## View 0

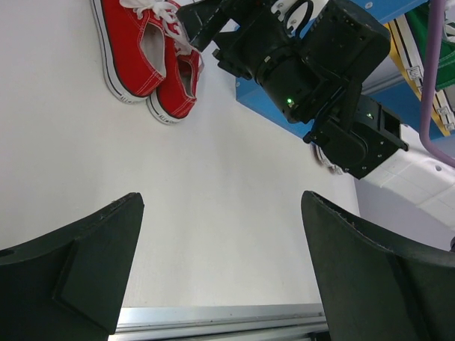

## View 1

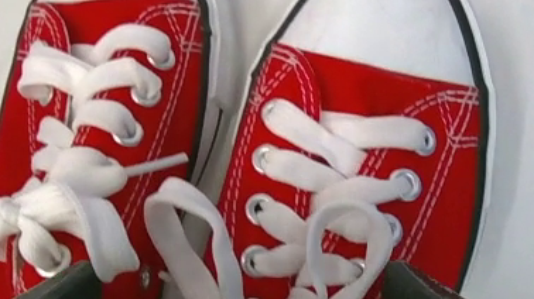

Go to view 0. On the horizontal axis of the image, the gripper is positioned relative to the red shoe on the right.
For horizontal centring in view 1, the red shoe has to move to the left.
